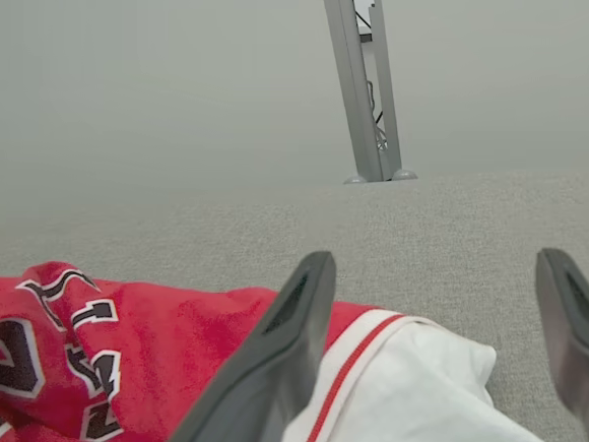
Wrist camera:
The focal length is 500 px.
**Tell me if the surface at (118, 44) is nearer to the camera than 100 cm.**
yes

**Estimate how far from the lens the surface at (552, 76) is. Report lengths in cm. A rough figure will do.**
Roughly 60 cm.

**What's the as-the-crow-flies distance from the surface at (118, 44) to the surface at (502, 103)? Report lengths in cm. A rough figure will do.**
Roughly 51 cm in a straight line.

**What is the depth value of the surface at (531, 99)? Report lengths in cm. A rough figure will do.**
63 cm, roughly.

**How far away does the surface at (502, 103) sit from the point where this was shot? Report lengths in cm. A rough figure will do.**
64 cm, roughly.

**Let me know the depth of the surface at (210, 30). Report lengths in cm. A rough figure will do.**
Around 69 cm.

